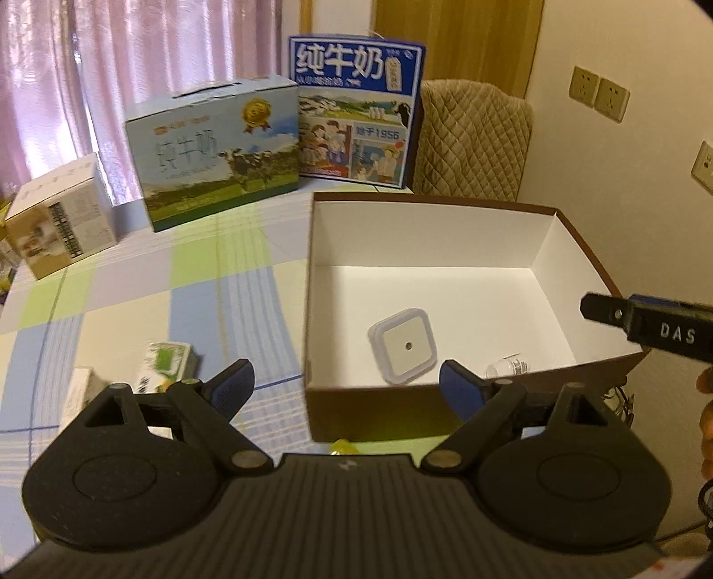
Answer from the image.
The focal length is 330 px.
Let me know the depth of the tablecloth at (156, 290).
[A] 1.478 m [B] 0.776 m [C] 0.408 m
C
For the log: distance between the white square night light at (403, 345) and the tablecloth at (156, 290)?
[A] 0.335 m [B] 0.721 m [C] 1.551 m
A
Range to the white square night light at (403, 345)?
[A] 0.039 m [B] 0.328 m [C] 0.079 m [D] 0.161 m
B
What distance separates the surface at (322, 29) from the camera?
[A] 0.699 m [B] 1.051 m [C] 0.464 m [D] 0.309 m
A
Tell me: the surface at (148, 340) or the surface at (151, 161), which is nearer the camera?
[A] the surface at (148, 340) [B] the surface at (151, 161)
A
